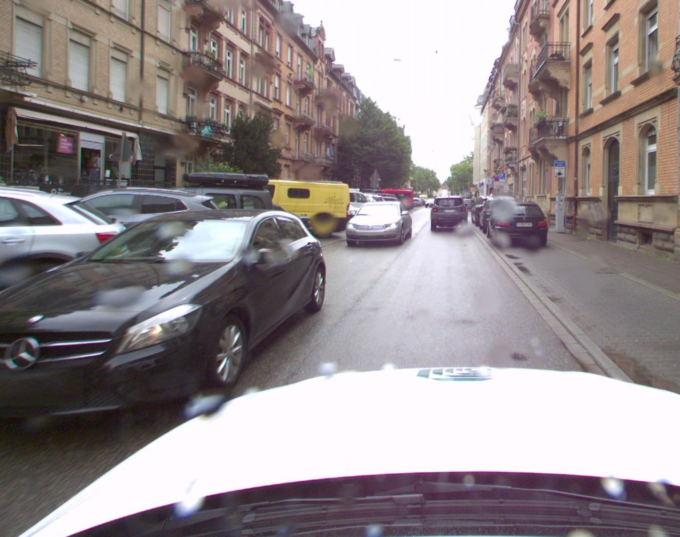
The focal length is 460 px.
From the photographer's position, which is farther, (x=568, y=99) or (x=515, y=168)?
(x=515, y=168)

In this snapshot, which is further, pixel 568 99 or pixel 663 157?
pixel 568 99

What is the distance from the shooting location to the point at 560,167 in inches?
711

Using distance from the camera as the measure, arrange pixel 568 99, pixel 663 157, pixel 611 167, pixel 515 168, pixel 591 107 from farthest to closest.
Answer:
pixel 515 168 → pixel 568 99 → pixel 591 107 → pixel 611 167 → pixel 663 157

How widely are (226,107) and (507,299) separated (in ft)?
94.7

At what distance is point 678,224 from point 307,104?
42.2 metres

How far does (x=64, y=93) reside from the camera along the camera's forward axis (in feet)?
62.5

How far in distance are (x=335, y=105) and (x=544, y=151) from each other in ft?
133

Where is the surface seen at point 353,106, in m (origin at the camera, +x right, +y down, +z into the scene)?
(1.96, -23.76, 66.57)

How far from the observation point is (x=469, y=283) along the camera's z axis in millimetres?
7773

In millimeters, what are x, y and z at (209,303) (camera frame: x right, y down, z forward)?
(-940, 234, 3884)

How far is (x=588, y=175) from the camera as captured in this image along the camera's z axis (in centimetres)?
1691

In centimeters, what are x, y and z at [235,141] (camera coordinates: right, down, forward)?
(-680, -858, 3241)

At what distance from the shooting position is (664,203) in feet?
33.0

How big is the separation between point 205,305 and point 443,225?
18087 mm

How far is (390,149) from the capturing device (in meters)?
53.2

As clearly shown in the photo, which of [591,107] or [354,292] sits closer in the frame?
[354,292]

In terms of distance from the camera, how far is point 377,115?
53.9 m

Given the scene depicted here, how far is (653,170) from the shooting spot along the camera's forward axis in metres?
10.8

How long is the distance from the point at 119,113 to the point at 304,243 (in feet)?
62.8

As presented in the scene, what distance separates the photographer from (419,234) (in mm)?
18833

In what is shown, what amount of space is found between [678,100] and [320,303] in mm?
9501

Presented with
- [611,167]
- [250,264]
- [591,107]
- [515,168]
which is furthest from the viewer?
[515,168]
